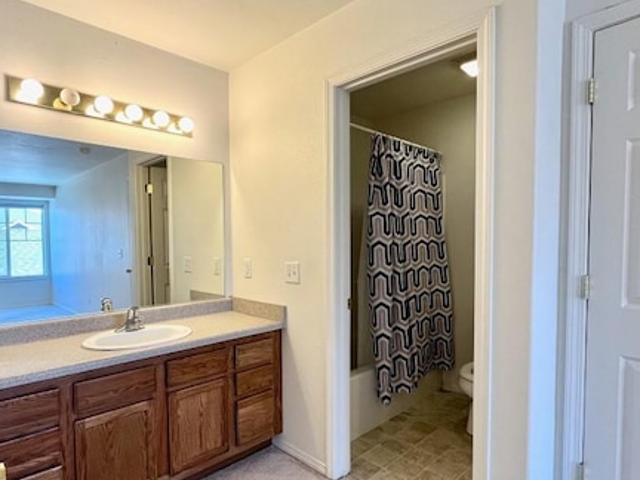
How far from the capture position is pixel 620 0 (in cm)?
153

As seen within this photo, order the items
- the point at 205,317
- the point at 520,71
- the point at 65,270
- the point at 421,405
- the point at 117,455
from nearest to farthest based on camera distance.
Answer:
the point at 520,71
the point at 117,455
the point at 65,270
the point at 205,317
the point at 421,405

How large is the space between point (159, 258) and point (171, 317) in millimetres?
374

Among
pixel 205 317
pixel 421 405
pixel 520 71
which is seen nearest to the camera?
pixel 520 71

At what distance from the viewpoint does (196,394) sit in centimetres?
207

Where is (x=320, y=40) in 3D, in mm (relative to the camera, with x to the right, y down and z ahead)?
(1, -1052, 2205)

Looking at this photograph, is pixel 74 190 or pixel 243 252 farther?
pixel 243 252

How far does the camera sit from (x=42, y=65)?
6.72 ft

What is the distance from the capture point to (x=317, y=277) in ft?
7.35

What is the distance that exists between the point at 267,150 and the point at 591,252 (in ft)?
5.78

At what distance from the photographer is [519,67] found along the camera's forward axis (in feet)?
4.88

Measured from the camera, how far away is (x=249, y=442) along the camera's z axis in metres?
2.31

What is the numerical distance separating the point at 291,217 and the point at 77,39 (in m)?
1.45

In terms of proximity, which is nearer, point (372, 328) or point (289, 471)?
point (289, 471)

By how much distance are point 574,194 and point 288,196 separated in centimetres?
142

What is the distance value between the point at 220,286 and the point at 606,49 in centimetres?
234

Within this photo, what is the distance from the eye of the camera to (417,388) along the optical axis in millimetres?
3131

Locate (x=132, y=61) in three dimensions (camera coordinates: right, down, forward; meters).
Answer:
(-1.08, -1.02, 2.37)

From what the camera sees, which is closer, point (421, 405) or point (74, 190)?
point (74, 190)

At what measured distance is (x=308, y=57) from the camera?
227 cm

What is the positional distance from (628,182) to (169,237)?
7.72 ft

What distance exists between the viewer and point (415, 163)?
2.95 meters

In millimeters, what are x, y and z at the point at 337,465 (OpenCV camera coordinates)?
(91, 1238, 2176)
